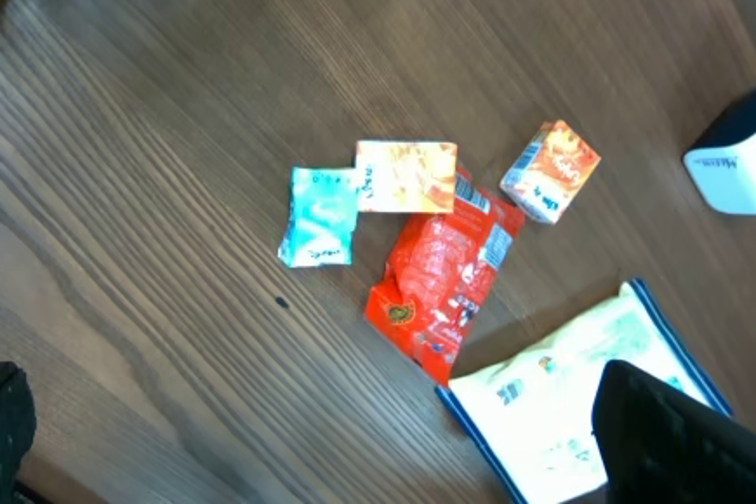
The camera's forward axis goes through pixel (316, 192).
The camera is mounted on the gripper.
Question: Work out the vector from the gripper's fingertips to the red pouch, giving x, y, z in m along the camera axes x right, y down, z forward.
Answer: [0.090, 0.043, 0.335]

